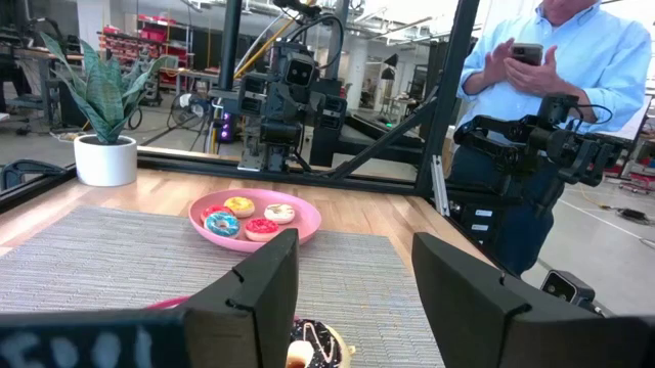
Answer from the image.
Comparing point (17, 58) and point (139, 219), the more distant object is point (17, 58).
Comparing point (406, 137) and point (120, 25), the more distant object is point (120, 25).
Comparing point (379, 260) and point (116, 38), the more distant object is point (116, 38).
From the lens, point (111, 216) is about 20 in away.
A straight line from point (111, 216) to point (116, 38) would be 158 in long.
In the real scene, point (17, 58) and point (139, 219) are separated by 164 in, point to point.
